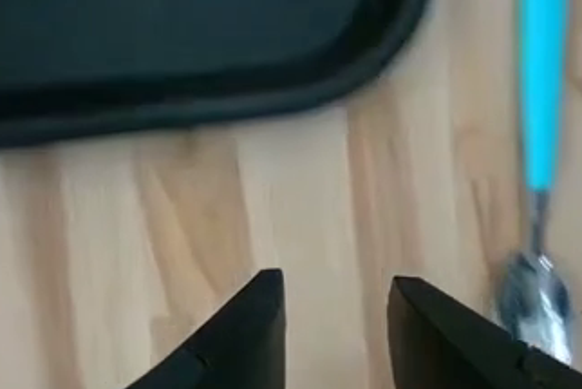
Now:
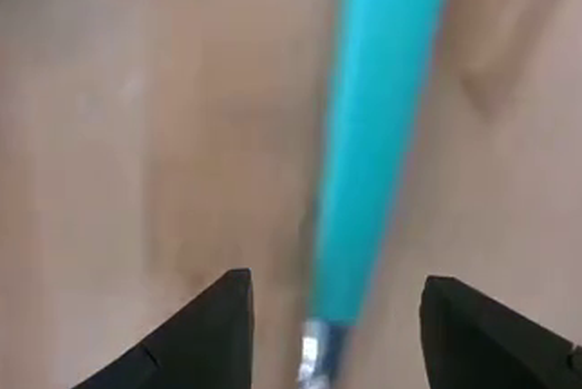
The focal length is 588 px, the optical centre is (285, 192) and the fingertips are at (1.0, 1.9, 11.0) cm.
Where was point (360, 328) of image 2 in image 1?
[554, 189]
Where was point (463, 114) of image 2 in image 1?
[577, 97]
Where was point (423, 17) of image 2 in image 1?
[556, 56]
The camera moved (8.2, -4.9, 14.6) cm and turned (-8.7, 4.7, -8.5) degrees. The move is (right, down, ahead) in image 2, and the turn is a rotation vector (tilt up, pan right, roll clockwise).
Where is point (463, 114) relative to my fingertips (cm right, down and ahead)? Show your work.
Same point in image 1: (577, 97)
Lens distortion: small
With the camera's turn undone = (577, 97) rotated by (8.7, -4.7, 8.5) degrees = (544, 49)
Disparity in x = 544 - 463 = 81 px
Pixels from centre = 544 - 285 = 259 px
Depth = (focal length * move right - pixels from centre * move ahead) / disparity = (588 * 8.2 - 259 * 14.6) / 81 = (4821.6 - 3781.4) / 81 = 1040.2 / 81 = 12.8 cm
Right of the camera = (x - centre x) * depth / focal length = (463 - 285) * 12.8 / 588 = 3.9 cm
Down from the camera = (y - centre y) * depth / focal length = (114 - 192) * 12.8 / 588 = -1.7 cm
Offset = (right, down, depth) - fingertips = (3.9, -1.7, 12.8) - (1.0, 1.9, 11.0) = (2.9, -3.6, 1.8) cm
Between the fingers? no
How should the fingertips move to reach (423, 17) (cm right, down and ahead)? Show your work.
Same point in image 1: (556, 56)
Lens distortion: small
With the camera's turn undone = (556, 56) rotated by (8.7, -4.7, 8.5) degrees = (533, 4)
Disparity in x = 533 - 423 = 110 px
Pixels from centre = 533 - 285 = 248 px
Depth = (focal length * move right - pixels from centre * move ahead) / disparity = (588 * 8.2 - 248 * 14.6) / 110 = (4821.6 - 3620.8) / 110 = 1200.8 / 110 = 10.9 cm
Right of the camera = (x - centre x) * depth / focal length = (423 - 285) * 10.9 / 588 = 2.6 cm
Down from the camera = (y - centre y) * depth / focal length = (17 - 192) * 10.9 / 588 = -3.2 cm
Offset = (right, down, depth) - fingertips = (2.6, -3.2, 10.9) - (1.0, 1.9, 11.0) = (1.6, -5.1, -0.1) cm
Between the fingers? no
